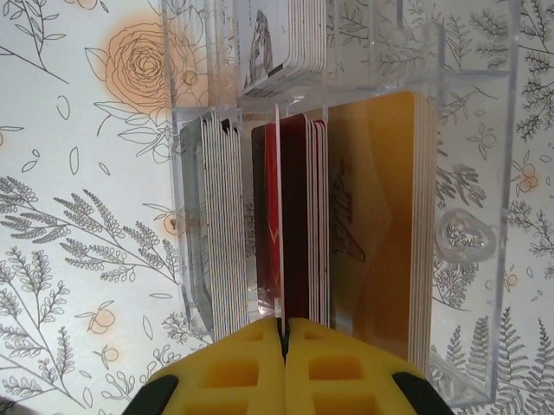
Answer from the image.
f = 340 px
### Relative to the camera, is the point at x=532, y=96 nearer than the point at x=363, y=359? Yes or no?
no

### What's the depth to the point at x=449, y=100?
around 20 centimetres

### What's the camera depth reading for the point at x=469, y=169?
around 20 centimetres

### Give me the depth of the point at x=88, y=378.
around 17 centimetres

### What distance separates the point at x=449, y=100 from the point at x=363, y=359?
around 18 centimetres

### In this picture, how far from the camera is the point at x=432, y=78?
around 19 centimetres

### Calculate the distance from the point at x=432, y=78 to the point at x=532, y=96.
around 7 centimetres

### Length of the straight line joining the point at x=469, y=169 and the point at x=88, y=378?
around 24 centimetres

